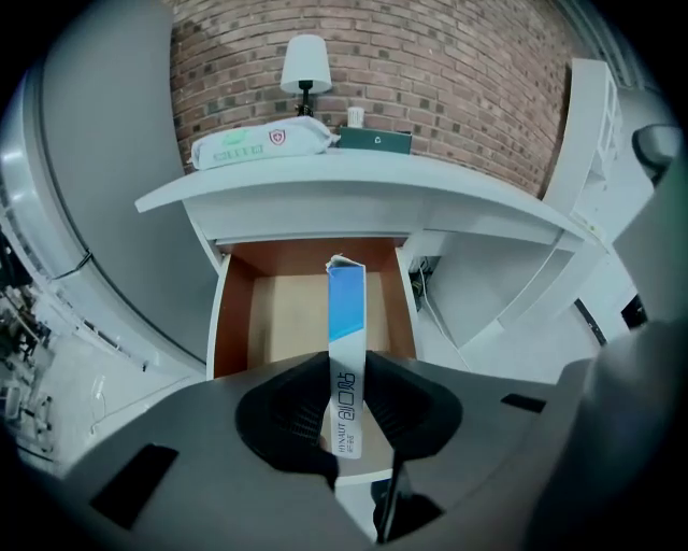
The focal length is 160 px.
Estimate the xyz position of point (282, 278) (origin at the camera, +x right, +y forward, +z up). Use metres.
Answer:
(-0.141, 0.349, -0.011)

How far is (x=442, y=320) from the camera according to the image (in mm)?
884

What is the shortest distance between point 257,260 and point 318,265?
0.382 ft

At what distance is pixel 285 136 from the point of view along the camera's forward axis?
0.154 metres

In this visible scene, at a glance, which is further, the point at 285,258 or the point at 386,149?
the point at 386,149

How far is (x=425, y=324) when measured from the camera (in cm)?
87.9

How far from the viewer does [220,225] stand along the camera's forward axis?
17.5 centimetres

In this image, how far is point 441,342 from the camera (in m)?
0.828

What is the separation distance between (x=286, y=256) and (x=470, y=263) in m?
0.806

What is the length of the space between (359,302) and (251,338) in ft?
0.982

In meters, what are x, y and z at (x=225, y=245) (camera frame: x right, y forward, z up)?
(-0.187, 0.219, 0.042)

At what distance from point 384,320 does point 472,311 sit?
0.634m

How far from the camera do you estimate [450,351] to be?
80.2 centimetres

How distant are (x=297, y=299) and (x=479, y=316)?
0.784m

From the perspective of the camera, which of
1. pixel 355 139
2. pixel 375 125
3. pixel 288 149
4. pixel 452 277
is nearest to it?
pixel 288 149

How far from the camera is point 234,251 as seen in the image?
0.780 feet

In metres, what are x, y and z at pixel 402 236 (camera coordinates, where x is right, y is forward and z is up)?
(0.086, 0.235, 0.056)

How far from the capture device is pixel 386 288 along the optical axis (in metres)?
0.316

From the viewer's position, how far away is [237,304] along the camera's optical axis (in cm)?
25.8

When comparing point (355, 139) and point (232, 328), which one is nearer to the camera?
point (232, 328)

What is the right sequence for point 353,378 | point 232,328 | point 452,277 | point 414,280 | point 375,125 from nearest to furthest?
1. point 353,378
2. point 232,328
3. point 375,125
4. point 452,277
5. point 414,280

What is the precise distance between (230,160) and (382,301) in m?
0.348

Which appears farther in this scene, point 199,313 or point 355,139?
point 199,313
